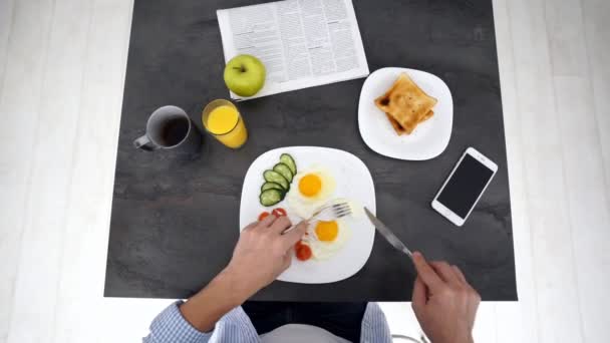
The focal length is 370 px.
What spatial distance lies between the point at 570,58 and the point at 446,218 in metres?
1.58

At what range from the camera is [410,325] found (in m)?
1.67

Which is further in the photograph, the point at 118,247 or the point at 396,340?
the point at 396,340

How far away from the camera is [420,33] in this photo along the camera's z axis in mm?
1098

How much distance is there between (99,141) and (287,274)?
4.67ft

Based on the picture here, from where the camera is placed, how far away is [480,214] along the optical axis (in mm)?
1003

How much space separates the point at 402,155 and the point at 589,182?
1412 mm

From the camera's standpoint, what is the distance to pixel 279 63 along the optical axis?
107 cm

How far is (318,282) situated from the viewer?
961mm

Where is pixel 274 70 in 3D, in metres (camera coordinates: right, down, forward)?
(-0.09, -0.29, 1.07)

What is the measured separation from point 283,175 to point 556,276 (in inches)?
59.9

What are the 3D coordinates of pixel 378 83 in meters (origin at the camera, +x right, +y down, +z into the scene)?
(0.21, -0.25, 1.06)

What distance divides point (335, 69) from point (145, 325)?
4.68 ft

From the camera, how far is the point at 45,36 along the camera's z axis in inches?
78.5

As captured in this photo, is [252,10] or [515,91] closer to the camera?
[252,10]

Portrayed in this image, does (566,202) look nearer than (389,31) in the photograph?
No

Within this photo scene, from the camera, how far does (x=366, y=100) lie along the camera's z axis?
1.05 meters

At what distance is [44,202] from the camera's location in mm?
1832

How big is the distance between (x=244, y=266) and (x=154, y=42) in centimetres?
70

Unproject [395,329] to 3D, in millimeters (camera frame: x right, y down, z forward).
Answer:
(408, 711, 1667)

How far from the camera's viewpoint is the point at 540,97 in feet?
6.28
